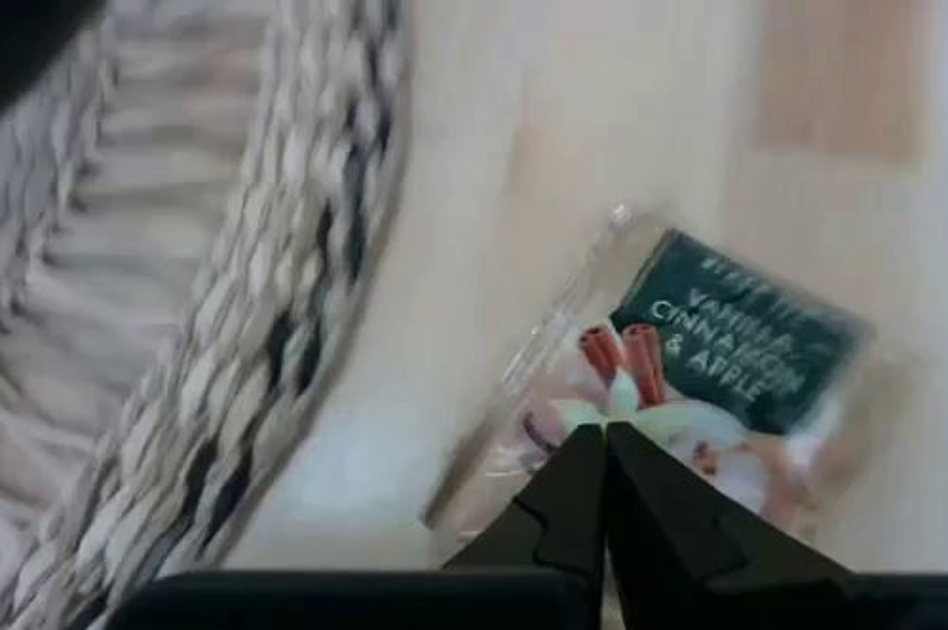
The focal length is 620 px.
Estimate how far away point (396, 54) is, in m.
0.134
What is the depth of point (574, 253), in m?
0.126
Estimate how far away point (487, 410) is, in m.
0.117
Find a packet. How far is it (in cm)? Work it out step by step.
Position in the image: (684, 348)
Endpoints: (509, 367), (813, 519)
Apparent size = sqrt((813 - 509)**2 + (519 - 367)**2) = 340 px
True size ~ 6.4 cm
Distance from the camera = focal length * true size / apparent size = 620 * 6.4 / 340 = 11.7 cm
